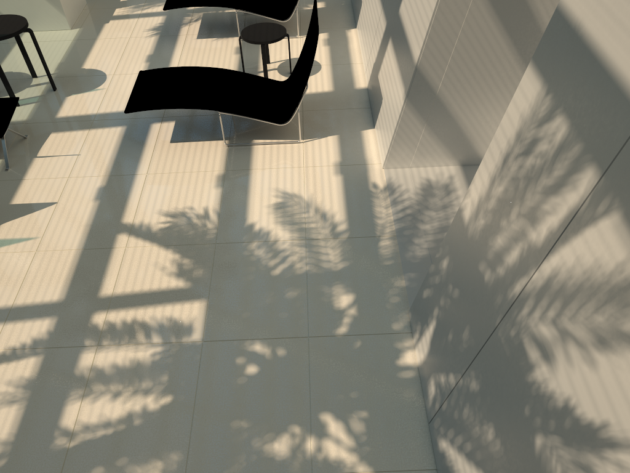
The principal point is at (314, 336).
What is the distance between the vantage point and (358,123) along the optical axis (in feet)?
19.9

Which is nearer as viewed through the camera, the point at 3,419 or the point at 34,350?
the point at 3,419

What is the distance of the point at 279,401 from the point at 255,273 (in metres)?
1.32

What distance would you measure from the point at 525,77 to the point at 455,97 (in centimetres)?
231

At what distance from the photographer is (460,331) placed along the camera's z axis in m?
3.29

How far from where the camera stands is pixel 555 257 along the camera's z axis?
239 cm

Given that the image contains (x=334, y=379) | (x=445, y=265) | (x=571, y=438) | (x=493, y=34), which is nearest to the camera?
(x=571, y=438)

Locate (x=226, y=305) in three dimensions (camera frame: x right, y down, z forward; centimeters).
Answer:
(-72, -26, 440)

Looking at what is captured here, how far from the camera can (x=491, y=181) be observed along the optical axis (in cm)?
307

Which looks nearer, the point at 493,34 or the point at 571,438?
the point at 571,438

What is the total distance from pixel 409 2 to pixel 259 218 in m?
2.51

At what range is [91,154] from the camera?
5.86m

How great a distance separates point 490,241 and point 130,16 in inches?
307

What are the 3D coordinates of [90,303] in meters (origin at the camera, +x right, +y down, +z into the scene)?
(-1.87, -0.27, 4.46)

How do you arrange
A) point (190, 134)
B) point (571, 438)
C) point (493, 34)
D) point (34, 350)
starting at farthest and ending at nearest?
point (190, 134), point (493, 34), point (34, 350), point (571, 438)

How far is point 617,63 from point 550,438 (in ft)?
5.02

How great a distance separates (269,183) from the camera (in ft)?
17.8

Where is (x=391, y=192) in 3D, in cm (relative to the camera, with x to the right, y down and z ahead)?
(75, -141, 527)

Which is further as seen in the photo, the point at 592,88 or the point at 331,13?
the point at 331,13

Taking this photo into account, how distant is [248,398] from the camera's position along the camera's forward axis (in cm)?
382

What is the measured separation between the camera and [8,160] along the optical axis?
5.84 meters

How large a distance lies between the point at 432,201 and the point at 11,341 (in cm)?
388

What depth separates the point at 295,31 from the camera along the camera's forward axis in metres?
7.69
